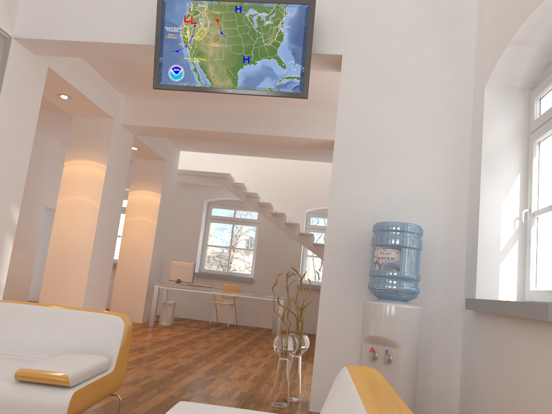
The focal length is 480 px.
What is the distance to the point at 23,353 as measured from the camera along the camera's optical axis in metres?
2.80

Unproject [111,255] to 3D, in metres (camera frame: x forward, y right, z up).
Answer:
(7.09, -2.44, -0.72)

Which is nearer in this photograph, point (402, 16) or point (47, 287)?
point (402, 16)

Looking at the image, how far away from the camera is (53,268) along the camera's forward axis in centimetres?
651

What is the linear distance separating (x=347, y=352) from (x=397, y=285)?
0.76m

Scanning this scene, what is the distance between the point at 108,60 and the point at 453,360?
4.99 metres

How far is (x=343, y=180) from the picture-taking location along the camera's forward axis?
4.02m

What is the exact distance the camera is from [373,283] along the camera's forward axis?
138 inches

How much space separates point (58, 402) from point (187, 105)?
529cm

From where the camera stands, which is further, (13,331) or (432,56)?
(432,56)

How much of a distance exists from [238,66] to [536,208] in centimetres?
262

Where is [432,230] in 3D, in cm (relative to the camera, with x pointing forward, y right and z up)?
(387, 127, -19)

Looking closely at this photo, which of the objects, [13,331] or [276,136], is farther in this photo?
[276,136]

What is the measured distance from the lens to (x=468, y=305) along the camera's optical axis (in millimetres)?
3399

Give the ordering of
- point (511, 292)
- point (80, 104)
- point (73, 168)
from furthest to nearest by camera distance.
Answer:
point (73, 168)
point (80, 104)
point (511, 292)

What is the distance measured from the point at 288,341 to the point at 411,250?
121 cm

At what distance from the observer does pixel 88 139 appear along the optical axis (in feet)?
22.3

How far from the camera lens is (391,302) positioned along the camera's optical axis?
11.3ft

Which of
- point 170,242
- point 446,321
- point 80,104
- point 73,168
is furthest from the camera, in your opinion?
point 170,242

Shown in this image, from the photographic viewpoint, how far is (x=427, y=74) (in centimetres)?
410

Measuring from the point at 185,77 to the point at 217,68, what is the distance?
30 centimetres

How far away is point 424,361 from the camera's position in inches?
146

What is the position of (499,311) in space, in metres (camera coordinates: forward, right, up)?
(2.77, 1.30, -0.61)
